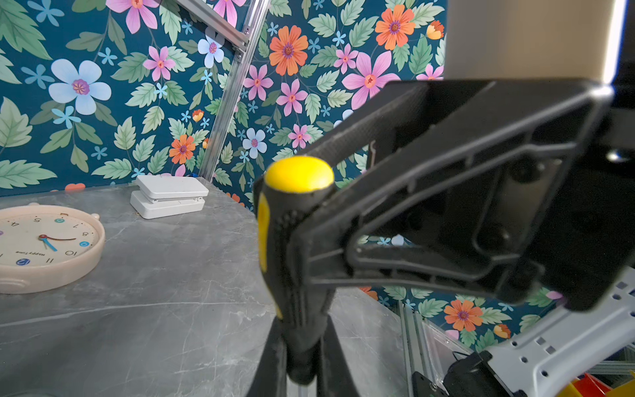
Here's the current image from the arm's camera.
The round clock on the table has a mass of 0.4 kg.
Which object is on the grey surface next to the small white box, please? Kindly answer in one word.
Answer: Clock
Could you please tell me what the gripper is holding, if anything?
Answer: The gripper is holding a black object with a yellow-topped handle, which looks like a hand tool.
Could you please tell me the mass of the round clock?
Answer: The round clock has a mass of 0.4 kg.
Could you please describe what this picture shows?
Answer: A black robotic gripper holds a black and yellow handled object over a grey marble-patterned surface, with a round clock, a small white box and colourful floral wallpaper behind it.
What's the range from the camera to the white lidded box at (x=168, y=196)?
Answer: 45.5 cm
